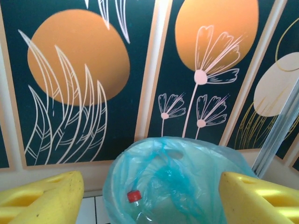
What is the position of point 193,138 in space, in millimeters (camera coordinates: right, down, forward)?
(162, 92, 670)

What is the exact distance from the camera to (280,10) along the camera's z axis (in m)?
0.53

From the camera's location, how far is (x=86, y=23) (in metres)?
0.41

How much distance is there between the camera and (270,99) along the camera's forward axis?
2.292 feet

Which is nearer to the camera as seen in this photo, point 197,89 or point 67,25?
point 67,25

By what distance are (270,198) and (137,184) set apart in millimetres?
391

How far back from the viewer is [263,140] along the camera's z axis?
80.7 cm

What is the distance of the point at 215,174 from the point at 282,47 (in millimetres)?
497

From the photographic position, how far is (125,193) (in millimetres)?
392

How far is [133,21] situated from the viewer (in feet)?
1.42

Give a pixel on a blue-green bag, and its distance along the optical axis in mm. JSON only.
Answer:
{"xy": [186, 163], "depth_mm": 439}

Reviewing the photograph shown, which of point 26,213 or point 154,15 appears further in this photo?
point 154,15

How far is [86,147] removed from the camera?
55.6cm

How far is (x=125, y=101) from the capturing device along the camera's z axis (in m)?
0.52

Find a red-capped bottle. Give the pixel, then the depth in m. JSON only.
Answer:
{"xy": [134, 197], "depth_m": 0.420}

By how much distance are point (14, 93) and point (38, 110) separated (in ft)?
0.20

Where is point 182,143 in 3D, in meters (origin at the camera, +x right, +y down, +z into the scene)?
(0.077, 0.071, 0.428)

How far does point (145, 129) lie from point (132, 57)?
22.6cm

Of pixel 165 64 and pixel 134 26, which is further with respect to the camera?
pixel 165 64
